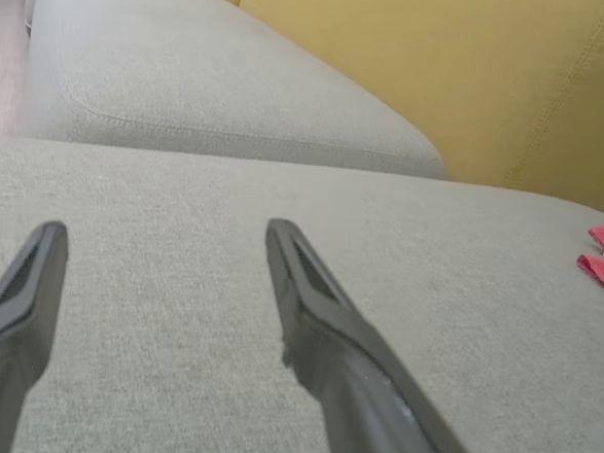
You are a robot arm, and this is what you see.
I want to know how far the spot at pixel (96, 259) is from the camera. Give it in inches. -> 8.7
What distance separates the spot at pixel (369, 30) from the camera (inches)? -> 39.1
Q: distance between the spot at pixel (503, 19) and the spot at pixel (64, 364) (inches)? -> 30.4
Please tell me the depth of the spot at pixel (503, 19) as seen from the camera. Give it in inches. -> 30.1
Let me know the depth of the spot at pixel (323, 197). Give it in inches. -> 15.0
